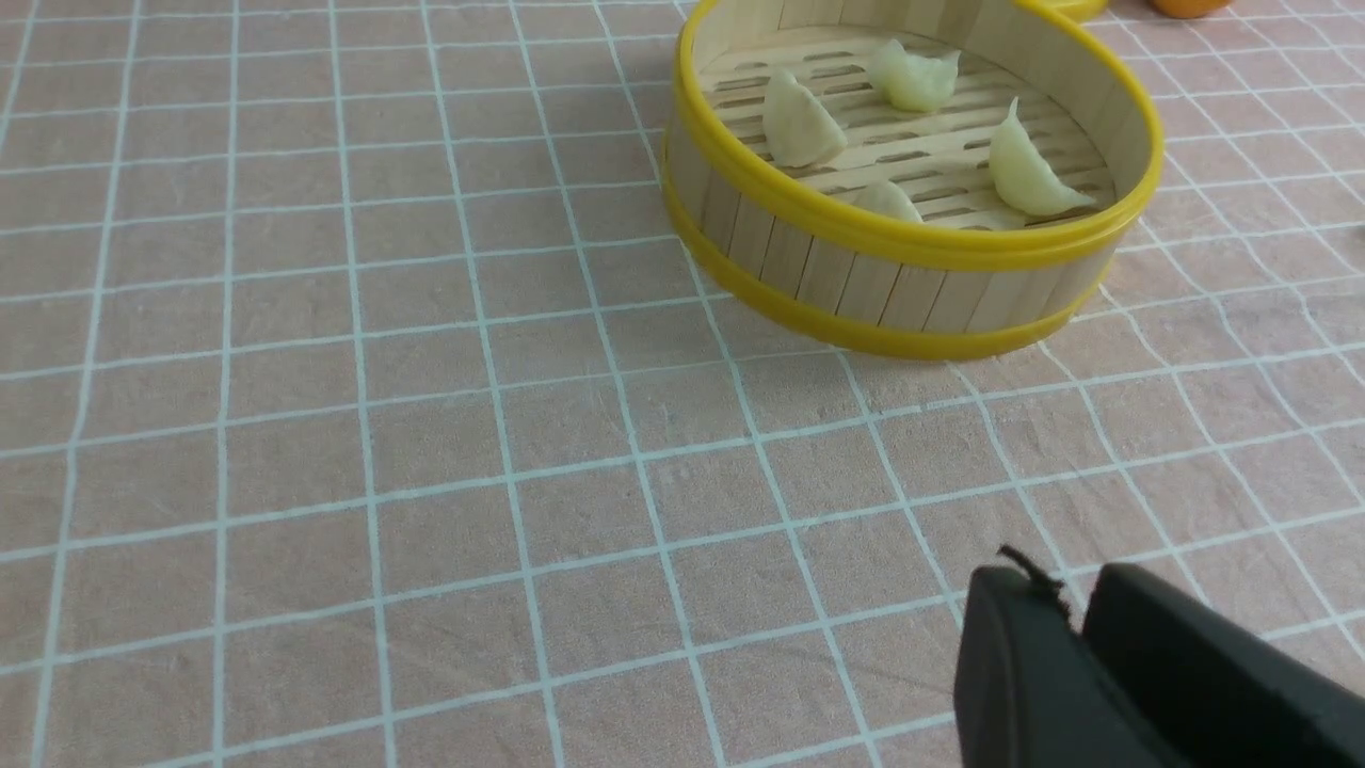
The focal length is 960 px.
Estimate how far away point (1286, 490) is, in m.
0.397
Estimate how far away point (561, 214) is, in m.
0.444
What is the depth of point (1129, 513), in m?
0.378
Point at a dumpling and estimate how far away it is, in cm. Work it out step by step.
Position in the image: (807, 140)
Edges: (768, 143), (820, 103)
Span in the image = sqrt((820 - 768)^2 + (143 - 103)^2) = 66 px
Physical span ≈ 2.9 cm
Depth = focal length * physical span / span in the image = 960 * 2.9 / 66 = 42.2 cm
